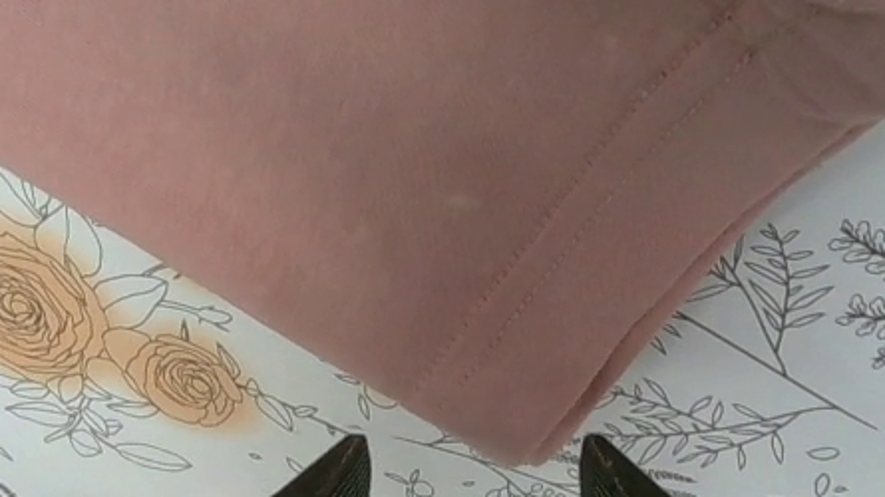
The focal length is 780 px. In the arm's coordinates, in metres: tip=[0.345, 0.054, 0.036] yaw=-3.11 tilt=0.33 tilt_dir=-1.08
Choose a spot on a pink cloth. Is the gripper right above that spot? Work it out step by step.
Pink cloth: at (450, 114)
Spot straight below the gripper: (482, 411)
Error right in the image ≈ -0.006 m
Error up in the image ≈ 0.058 m
Image right, in the arm's axes = (cos(yaw), sin(yaw)) = (cos(-3.11), sin(-3.11)) = (-1.000, -0.032)
Image up, in the arm's axes = (-sin(yaw), cos(yaw)) = (0.032, -1.000)
Move = error right · image right + error up · image up = -0.006 · (-1.000, -0.032) + 0.058 · (0.032, -1.000) = (0.008, -0.058) m
Target = tip + move = (0.345, 0.054) + (0.008, -0.058) = (0.353, -0.004) m
Length of the move = √(0.008² + (-0.058)²) = 0.059 m
Lined up (within 0.02 m)? 0.059 ≥ 0.02, so no
